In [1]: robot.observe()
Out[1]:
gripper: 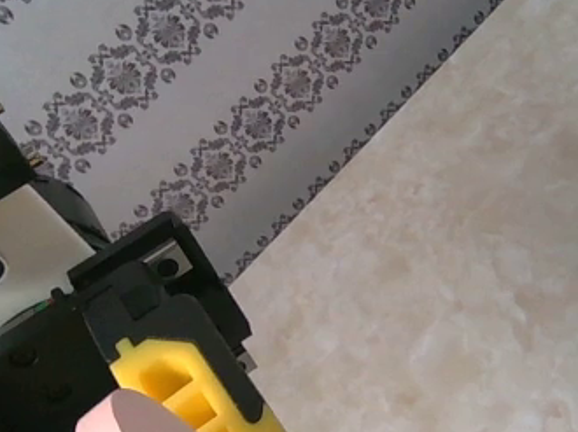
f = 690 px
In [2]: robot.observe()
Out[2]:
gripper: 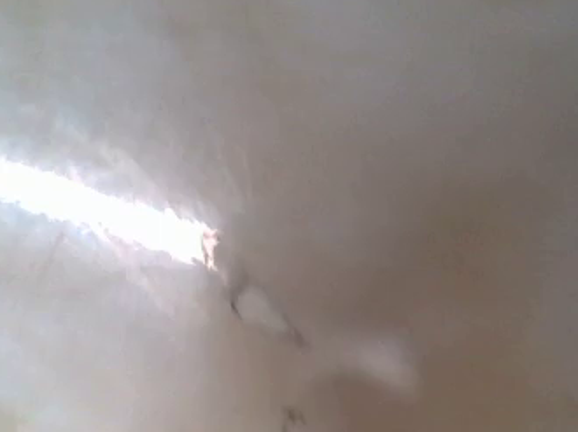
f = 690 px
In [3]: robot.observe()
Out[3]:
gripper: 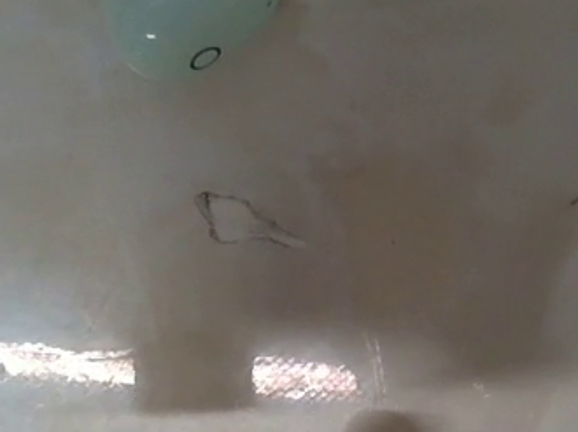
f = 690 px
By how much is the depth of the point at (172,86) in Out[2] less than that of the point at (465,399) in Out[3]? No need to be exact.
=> 33 mm
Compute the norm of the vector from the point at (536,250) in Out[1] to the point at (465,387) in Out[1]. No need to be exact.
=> 120 mm
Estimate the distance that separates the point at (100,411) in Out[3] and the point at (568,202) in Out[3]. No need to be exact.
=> 80 mm
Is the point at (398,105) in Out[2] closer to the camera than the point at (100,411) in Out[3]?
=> yes
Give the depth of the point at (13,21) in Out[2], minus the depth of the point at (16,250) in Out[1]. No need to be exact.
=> -104 mm
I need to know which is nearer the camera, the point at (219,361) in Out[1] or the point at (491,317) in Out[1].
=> the point at (219,361) in Out[1]
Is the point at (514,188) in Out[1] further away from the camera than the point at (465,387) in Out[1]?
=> yes
